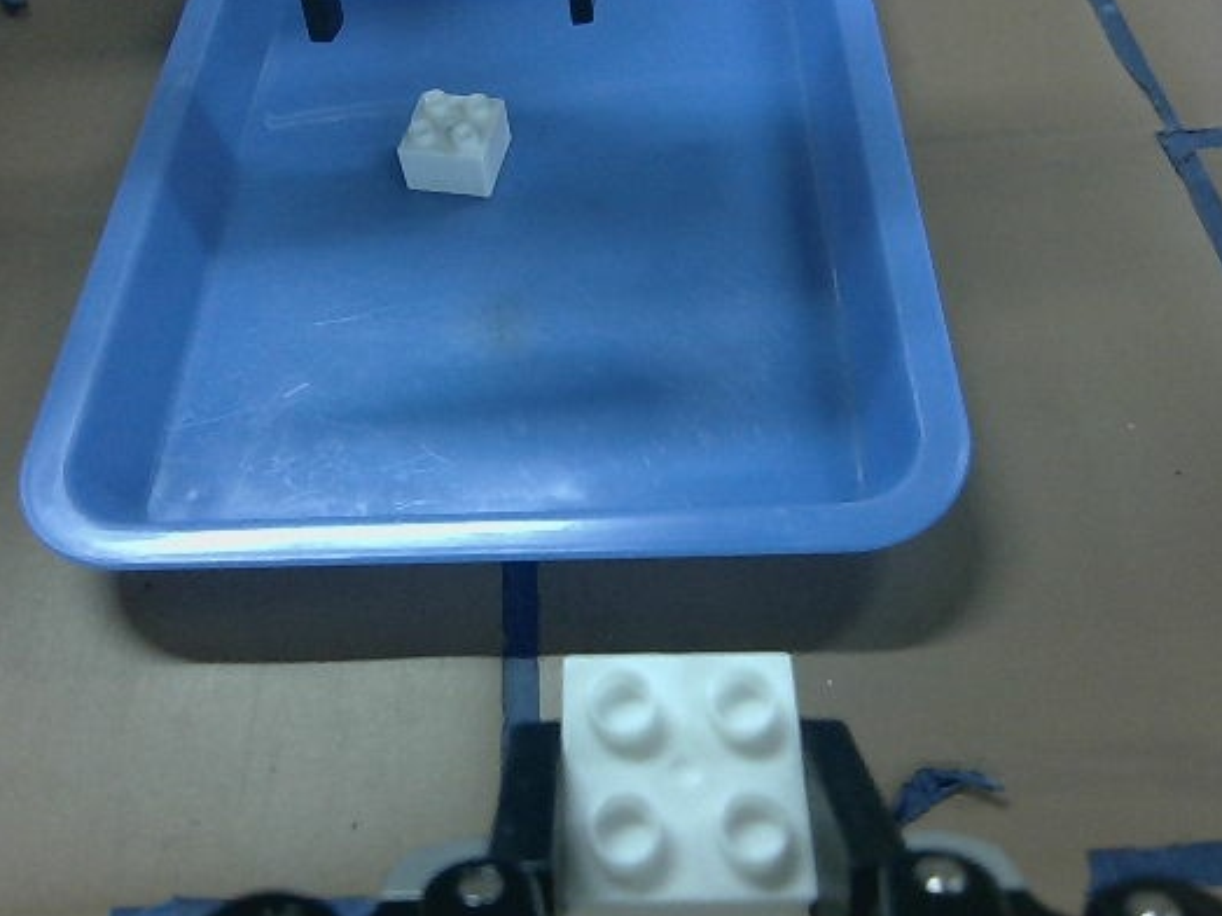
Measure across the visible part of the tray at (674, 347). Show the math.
Actual size: about 26.2 cm
Edge pixels: (110, 221), (913, 199)
Size in the image = sqrt((913 - 110)^2 + (221 - 199)^2) = 803 px
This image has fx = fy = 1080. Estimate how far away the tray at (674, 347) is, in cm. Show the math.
Depth = focal length * actual size / size in the image = 1080 * 26.2 / 803 = 35.2 cm
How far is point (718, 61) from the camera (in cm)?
43.1
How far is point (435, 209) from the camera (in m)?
0.394
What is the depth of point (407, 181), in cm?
39.8
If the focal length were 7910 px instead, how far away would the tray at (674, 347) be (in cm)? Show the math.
Depth = focal length * actual size / size in the image = 7910 * 26.2 / 803 = 258.1 cm
